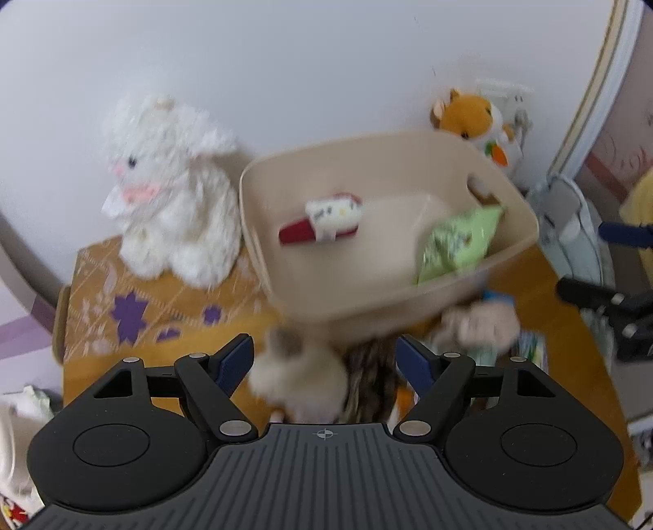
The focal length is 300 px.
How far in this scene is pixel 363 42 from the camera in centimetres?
25.8

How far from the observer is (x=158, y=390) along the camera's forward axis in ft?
0.265

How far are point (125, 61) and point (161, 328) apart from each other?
318 millimetres

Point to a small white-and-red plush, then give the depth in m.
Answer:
(333, 218), 0.368 m

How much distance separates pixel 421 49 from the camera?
0.875 feet

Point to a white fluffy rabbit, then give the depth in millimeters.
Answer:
(172, 192), 267 millimeters

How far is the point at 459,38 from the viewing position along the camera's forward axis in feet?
0.819

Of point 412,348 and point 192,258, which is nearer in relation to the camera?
point 412,348

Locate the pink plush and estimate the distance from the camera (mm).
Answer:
(482, 322), 260 mm

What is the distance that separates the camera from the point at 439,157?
39.3cm

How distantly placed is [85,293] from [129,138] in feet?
0.717

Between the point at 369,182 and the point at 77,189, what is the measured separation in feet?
1.472

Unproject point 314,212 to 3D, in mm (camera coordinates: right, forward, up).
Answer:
(-17, 367, 70)

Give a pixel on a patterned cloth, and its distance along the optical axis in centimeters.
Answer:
[135,302], 32.2 centimeters

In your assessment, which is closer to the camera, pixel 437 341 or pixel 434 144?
pixel 437 341

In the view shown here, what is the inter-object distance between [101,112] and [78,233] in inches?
9.43

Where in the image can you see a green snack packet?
[461, 241]

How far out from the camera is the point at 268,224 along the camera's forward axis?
1.228 feet

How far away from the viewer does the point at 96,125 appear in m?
0.269

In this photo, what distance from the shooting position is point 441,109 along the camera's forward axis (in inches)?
13.21

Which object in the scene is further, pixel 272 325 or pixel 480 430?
pixel 272 325

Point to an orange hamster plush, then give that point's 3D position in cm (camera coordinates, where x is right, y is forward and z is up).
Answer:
[474, 118], at (20.1, 34.5, 20.8)

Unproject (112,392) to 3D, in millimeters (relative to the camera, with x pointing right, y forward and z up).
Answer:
(-66, 70, -38)
